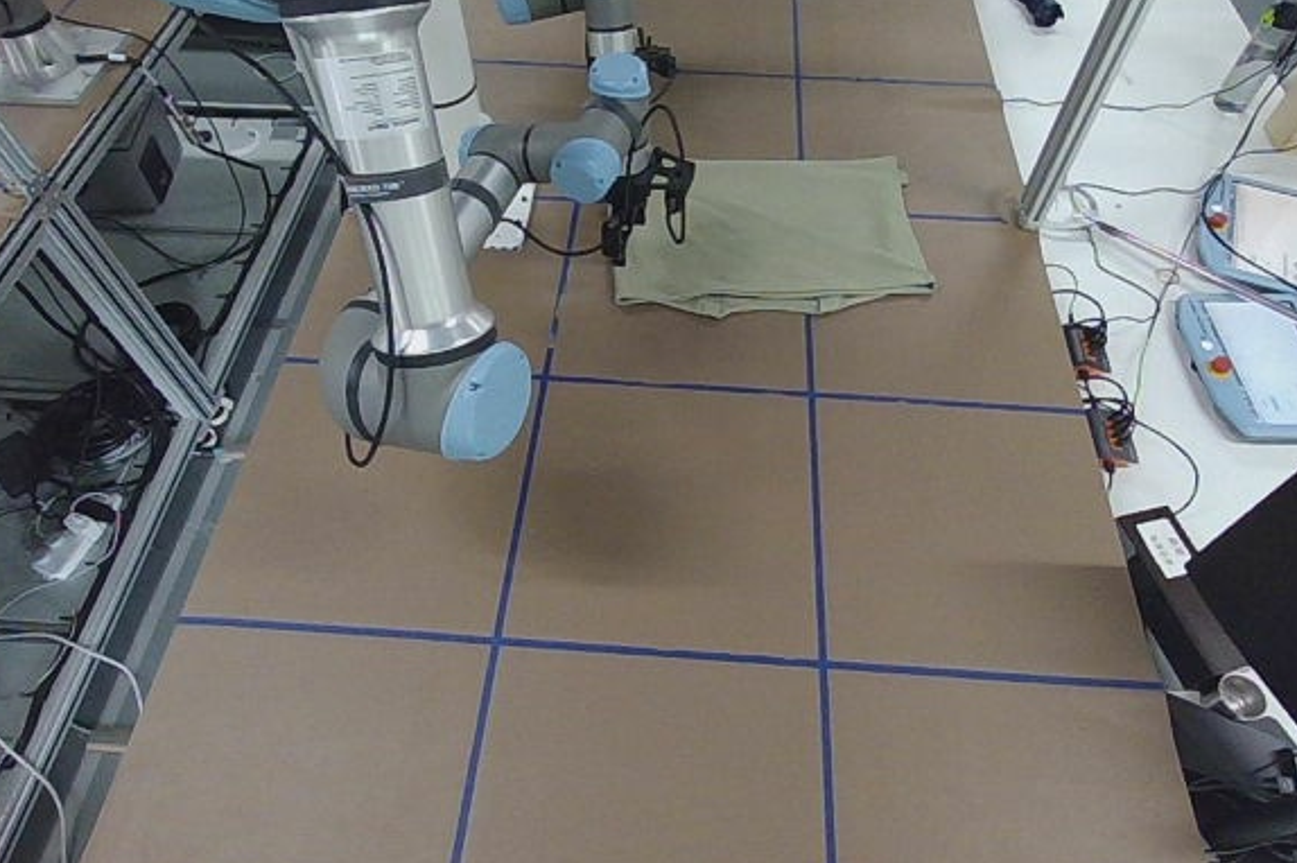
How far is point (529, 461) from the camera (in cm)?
116.8
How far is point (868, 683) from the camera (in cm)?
99.6
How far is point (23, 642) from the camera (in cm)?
176.2
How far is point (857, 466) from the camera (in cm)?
116.8
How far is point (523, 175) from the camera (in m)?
1.063
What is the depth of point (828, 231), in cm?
142.7
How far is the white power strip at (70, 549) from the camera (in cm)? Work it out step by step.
Edges: (50, 579), (91, 519)
Physical size ≈ 16.3 cm
Size in pixels = √((91 - 50)² + (579 - 519)²) = 73 px
Focal length ≈ 830 px
Distance = focal length × physical size / size in pixels = 830 × 16.3 / 73 = 185.3 cm
